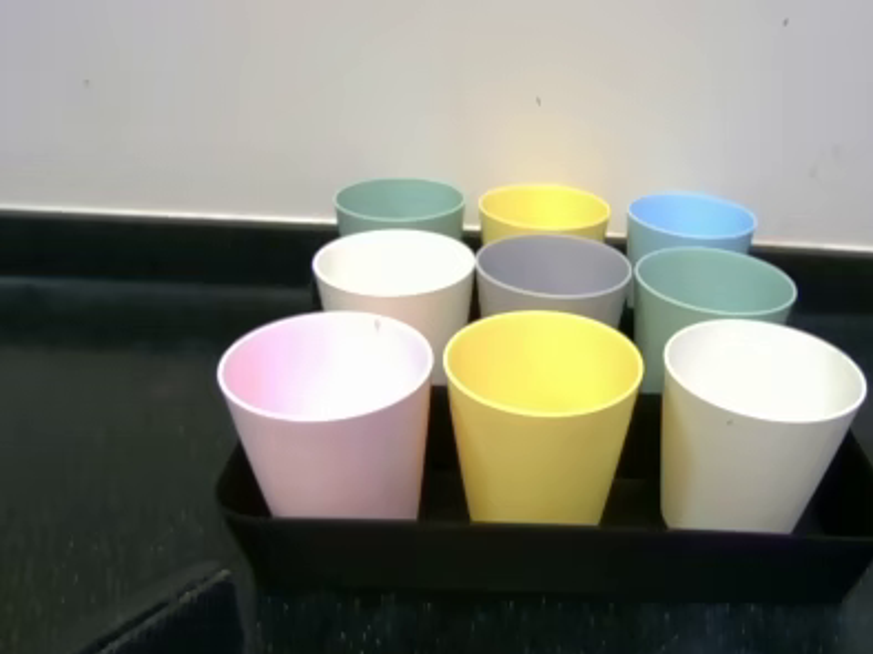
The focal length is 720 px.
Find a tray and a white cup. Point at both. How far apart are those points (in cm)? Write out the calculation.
Tray: at (559, 546), depth ≈ 27.6 cm
White cup: at (758, 422), depth ≈ 25.9 cm
Gap across the image ≈ 8.6 cm
Depth gap = 27.6 - 25.9 = 1.7 cm
Straight-line distance = √(gap across the image² + depth gap²) = √(8.6² + 1.7²) = 8.8 cm
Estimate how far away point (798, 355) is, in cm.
31.4
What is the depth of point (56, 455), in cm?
35.2
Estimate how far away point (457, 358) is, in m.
0.291
